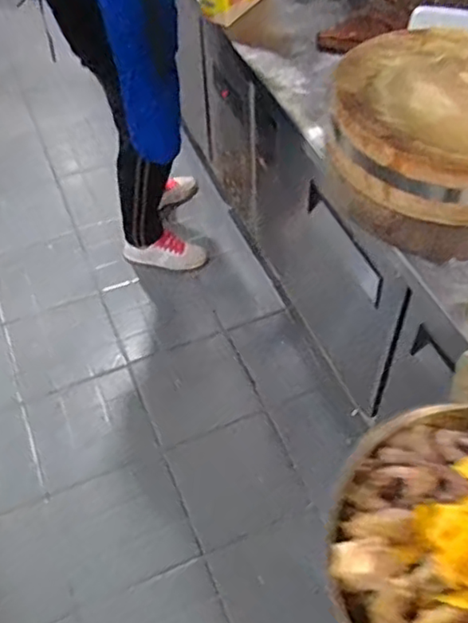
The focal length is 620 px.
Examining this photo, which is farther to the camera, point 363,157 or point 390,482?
point 363,157

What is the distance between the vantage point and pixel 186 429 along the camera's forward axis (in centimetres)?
165.2

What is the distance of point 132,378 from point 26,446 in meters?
0.325

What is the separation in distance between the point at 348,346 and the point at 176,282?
0.624 m

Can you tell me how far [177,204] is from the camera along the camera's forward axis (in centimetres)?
219.1

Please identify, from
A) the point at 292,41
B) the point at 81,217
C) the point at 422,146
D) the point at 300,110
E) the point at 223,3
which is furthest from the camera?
the point at 81,217

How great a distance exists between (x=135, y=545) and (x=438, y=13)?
142.4cm

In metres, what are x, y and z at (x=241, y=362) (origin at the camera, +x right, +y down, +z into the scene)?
(0.024, 0.148, 1.773)

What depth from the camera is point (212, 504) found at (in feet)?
5.082

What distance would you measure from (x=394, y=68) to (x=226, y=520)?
1.082 m

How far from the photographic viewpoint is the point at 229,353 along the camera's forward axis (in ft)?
5.886

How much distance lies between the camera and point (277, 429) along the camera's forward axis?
163.0 centimetres

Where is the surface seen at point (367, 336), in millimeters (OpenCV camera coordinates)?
(319, 60, 1447)

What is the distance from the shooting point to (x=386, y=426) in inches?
23.00

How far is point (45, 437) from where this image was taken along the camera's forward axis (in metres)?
1.675

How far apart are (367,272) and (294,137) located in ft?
1.114

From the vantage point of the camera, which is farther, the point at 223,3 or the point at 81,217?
the point at 81,217

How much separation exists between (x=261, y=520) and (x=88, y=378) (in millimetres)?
628

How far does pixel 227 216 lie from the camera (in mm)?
2210

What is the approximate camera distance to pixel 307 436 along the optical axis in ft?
5.331

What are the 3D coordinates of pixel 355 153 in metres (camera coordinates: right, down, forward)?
(0.203, -0.261, 1.027)

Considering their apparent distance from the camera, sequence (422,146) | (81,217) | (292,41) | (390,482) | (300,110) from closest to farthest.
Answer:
1. (390,482)
2. (422,146)
3. (300,110)
4. (292,41)
5. (81,217)
